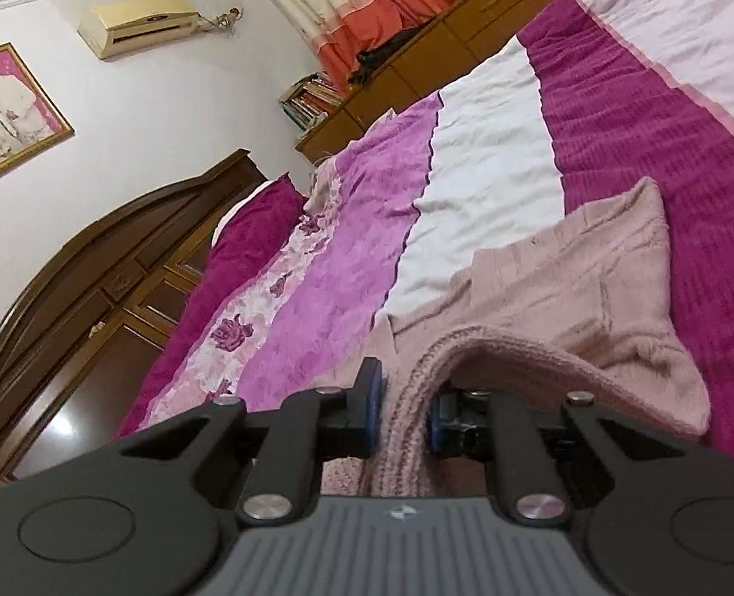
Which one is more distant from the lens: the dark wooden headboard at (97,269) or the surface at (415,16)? surface at (415,16)
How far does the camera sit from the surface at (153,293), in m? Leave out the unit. 1.585
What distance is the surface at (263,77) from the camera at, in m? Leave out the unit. 2.935
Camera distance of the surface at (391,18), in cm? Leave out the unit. 234.0
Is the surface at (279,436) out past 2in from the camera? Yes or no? yes
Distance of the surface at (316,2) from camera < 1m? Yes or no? no
